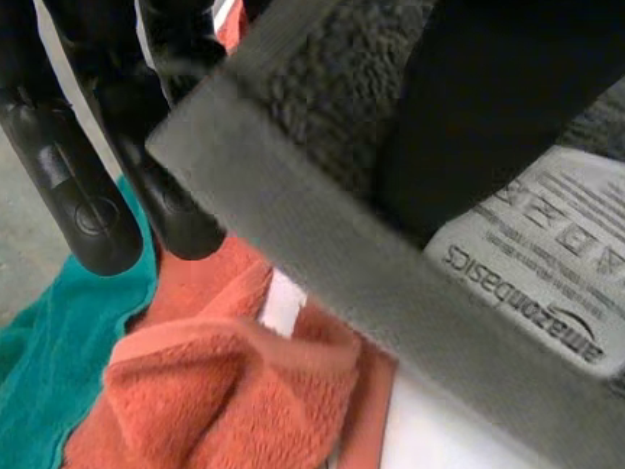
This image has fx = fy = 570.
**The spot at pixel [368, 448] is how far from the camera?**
approximately 7.1 inches

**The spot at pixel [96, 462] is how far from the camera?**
approximately 10.1 inches

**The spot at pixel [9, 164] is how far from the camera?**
approximately 22.0 inches

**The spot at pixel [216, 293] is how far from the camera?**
approximately 11.7 inches

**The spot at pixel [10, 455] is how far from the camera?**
approximately 13.4 inches

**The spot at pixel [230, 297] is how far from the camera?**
approximately 10.1 inches

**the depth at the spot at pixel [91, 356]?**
approximately 13.7 inches

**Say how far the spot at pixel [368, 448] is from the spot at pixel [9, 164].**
approximately 20.5 inches

